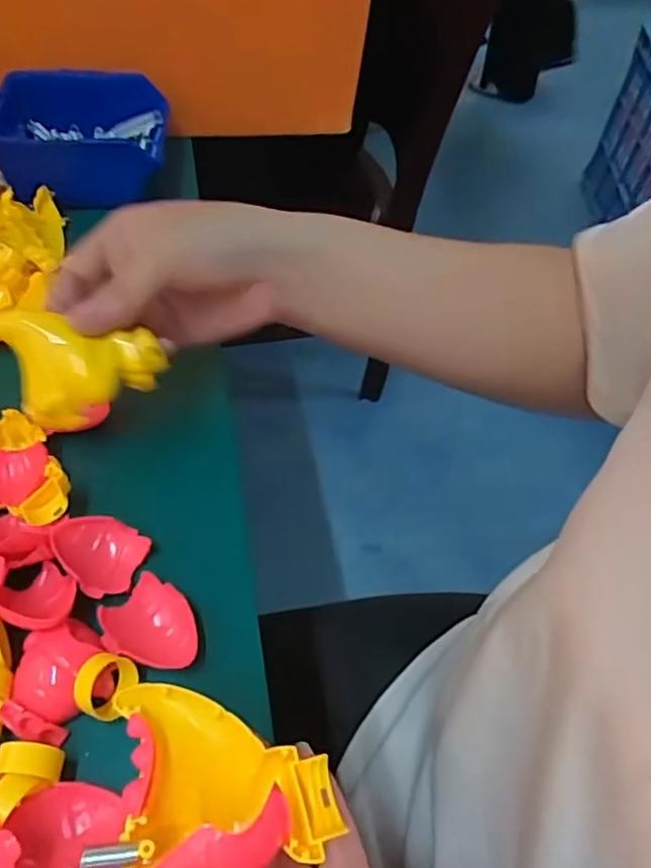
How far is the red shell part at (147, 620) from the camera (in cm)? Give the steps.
Endpoints: (97, 620), (196, 620)
True size ≈ 4.4 cm
Size in pixels = 196 - 97 = 99 px
Focal length ≈ 640 px
Depth = focal length × true size / size in pixels = 640 × 4.4 / 99 = 28.4 cm
